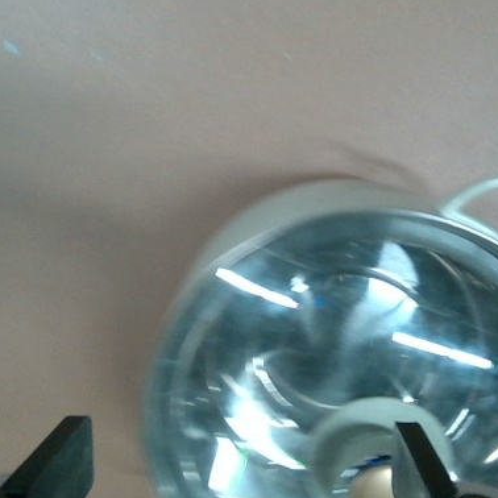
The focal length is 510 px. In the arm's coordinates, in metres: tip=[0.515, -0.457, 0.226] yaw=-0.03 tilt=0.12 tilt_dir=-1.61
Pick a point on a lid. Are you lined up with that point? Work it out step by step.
Lid: pixel (398, 307)
Where the gripper would land: (258, 304)
Gap right in the image ≈ 0.094 m
Gap up in the image ≈ -0.015 m
Image right, in the arm's axes = (cos(yaw), sin(yaw)) = (cos(-0.03), sin(-0.03)) = (1.000, -0.030)
Image up, in the arm's axes = (-sin(yaw), cos(yaw)) = (0.030, 1.000)
Move = gap right * image right + gap up * image up = 0.094 * (1.000, -0.030) + (-0.015) * (0.030, 1.000) = (0.094, -0.018) m
Target = tip + move = (0.515, -0.457) + (0.094, -0.018) = (0.609, -0.475) m
Length of the move = sqrt(0.094^2 + (-0.018)^2) = 0.096 m
Lined up (within 0.02 m)? 0.096 >= 0.02, so no
